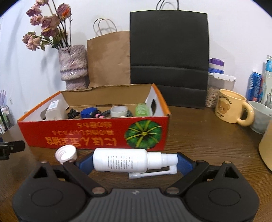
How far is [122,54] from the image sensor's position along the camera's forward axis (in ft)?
1.366

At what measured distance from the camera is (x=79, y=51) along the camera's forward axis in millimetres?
427

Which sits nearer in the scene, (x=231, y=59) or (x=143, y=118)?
(x=143, y=118)

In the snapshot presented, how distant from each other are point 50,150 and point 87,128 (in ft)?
0.392

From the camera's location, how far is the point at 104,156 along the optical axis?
0.118m

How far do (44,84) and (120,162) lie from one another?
0.874 metres

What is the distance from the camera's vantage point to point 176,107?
15.47 inches

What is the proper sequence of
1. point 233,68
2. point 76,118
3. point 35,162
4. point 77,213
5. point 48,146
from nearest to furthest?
point 77,213 → point 35,162 → point 48,146 → point 76,118 → point 233,68

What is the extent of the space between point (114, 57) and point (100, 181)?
422 millimetres

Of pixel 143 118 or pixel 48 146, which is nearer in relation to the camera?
pixel 143 118

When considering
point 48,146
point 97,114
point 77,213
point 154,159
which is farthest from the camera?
point 97,114

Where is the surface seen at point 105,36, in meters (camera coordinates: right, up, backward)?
(-0.123, 0.339, -0.403)

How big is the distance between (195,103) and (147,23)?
0.993 feet

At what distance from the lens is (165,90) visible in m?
0.392

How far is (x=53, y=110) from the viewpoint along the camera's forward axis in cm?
25.1

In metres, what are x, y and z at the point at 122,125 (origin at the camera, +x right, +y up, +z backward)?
(-0.021, -0.004, -0.192)

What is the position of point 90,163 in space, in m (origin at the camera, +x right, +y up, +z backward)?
(-0.045, -0.039, -0.113)

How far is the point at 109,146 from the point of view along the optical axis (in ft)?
0.705

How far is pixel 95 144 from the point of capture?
0.213 metres

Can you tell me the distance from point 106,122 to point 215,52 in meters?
0.491

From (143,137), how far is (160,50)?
287 millimetres

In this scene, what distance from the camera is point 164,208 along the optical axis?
0.044m

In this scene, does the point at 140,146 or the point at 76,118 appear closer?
the point at 140,146
